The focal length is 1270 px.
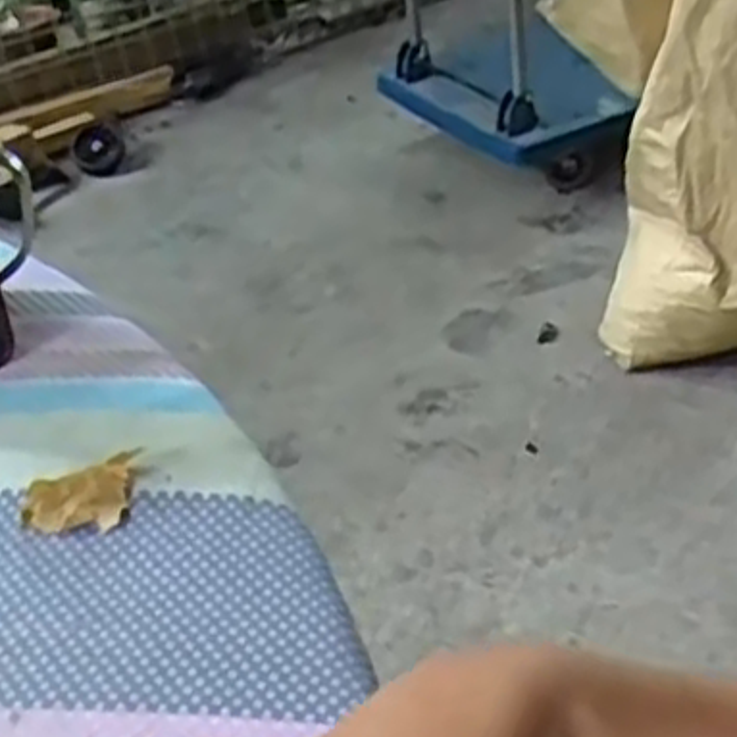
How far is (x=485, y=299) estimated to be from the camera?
2205 mm

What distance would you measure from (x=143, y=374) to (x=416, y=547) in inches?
43.45

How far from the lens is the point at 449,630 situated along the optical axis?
5.063 feet

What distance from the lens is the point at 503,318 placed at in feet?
7.08

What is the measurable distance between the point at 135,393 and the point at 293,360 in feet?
4.77

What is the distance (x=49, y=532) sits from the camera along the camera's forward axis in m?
0.47

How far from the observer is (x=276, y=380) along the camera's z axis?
6.586 ft

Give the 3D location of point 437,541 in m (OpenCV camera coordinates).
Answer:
(0.090, 0.226, 1.644)

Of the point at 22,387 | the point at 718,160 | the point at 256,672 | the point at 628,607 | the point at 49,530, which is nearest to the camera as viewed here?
the point at 256,672

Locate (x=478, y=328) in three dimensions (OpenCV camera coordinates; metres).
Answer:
(0.182, -0.066, 2.111)

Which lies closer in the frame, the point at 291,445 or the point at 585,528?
the point at 585,528

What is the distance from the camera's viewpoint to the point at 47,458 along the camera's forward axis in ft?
1.65

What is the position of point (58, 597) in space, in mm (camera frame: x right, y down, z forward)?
(-109, 81, 446)

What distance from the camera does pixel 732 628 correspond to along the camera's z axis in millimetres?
1523

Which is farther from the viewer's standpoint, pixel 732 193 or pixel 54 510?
pixel 732 193

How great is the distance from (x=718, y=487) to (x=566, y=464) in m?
0.21

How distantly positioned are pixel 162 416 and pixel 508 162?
2.10m

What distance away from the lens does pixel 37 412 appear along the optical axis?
1.770ft

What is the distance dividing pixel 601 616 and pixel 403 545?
27.0 cm

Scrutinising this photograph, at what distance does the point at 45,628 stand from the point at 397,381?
1.62 m

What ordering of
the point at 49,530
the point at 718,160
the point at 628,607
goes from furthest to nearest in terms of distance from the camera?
the point at 718,160
the point at 628,607
the point at 49,530

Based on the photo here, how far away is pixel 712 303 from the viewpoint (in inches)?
74.12

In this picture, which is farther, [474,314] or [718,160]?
[474,314]
